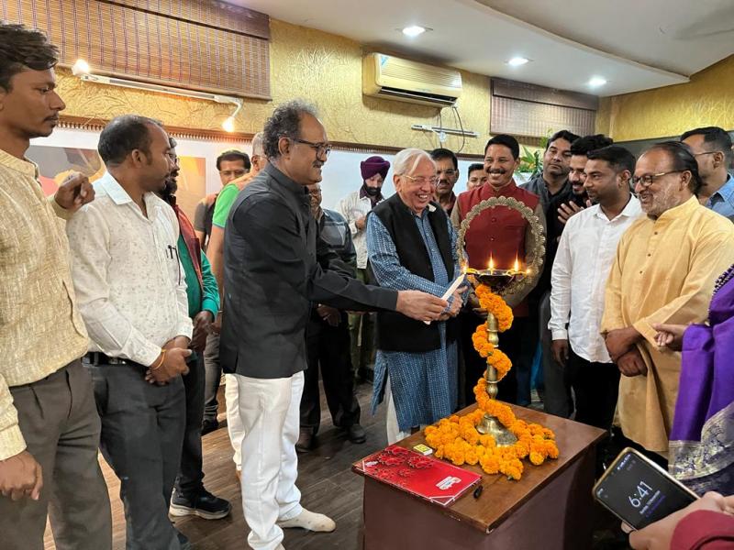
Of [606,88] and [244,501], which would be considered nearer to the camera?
[244,501]

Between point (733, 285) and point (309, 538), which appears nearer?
point (733, 285)

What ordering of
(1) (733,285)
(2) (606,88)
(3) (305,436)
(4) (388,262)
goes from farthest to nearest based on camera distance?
(2) (606,88) → (3) (305,436) → (4) (388,262) → (1) (733,285)

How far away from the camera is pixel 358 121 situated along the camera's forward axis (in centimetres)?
474

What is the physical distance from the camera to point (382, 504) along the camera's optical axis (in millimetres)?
1512

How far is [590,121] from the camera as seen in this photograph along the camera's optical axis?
280 inches

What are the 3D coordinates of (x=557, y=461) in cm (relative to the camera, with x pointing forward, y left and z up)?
(156, -59, -58)

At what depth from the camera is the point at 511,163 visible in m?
2.87

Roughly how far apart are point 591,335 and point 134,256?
1.99 m

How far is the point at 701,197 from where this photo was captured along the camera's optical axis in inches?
108

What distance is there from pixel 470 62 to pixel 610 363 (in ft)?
13.0

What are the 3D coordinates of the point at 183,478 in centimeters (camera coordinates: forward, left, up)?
(221, 81, -90)

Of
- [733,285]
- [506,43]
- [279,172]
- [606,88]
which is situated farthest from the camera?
[606,88]

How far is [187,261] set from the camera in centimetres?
203

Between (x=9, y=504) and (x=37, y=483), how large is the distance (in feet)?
0.50

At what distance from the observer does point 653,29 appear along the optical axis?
476 cm

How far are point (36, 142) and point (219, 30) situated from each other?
4.95ft

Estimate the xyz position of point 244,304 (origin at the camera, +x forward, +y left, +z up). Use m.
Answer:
(1.78, 0.43, -0.11)

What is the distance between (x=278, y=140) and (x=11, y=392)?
43.9 inches

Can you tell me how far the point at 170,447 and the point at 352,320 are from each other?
2295 millimetres

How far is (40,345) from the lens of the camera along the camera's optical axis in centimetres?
120

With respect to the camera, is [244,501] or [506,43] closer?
[244,501]

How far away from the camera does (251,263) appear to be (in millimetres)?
1757
